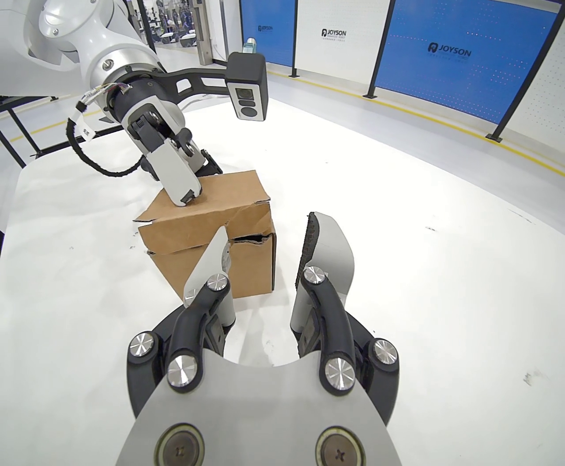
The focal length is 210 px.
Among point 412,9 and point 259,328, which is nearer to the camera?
point 259,328

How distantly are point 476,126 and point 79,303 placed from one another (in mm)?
2855

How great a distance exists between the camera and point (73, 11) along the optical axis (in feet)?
0.573

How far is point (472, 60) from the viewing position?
1589 millimetres

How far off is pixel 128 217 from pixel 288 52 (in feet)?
11.396

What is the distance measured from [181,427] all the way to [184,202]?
11.4 cm

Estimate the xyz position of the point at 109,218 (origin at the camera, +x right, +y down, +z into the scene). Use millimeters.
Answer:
(-205, -15, 275)

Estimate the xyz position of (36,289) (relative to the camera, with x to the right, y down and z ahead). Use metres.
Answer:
(-0.234, 0.059, 0.209)

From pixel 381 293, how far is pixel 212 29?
444.7 cm

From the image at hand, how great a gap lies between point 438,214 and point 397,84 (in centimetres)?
263.8

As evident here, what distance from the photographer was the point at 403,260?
21.6 centimetres

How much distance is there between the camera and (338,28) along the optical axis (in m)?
2.188

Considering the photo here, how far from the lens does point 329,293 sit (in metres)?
0.078

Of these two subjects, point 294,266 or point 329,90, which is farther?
point 329,90

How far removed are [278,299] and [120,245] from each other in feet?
0.619

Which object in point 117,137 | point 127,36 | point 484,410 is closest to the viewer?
point 484,410

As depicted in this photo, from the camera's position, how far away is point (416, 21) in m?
1.716

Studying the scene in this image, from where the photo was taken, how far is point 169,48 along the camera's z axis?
402.9cm

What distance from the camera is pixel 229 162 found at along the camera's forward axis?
0.353 metres

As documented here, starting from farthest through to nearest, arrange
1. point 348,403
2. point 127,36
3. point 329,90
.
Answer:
point 329,90, point 127,36, point 348,403

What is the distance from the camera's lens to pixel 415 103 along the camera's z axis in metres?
2.080

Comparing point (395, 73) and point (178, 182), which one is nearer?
point (178, 182)

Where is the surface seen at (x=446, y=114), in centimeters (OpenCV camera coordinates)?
(174.9, -113.4, 193.5)
